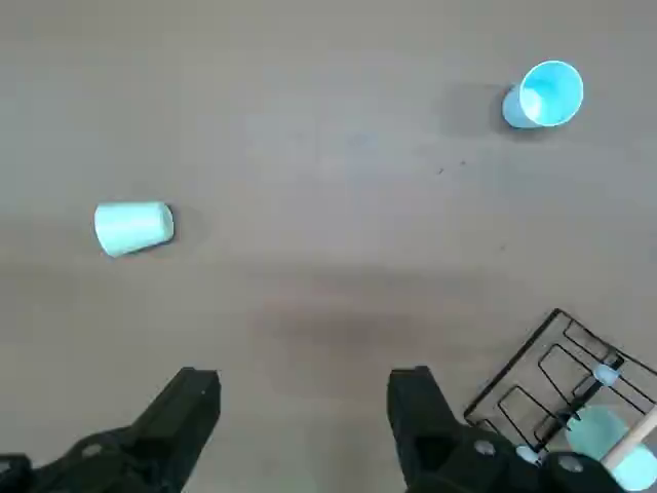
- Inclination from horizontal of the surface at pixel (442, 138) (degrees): 0
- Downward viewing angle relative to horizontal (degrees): 82
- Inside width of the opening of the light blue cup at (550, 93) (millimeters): 67
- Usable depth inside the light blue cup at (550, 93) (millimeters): 72
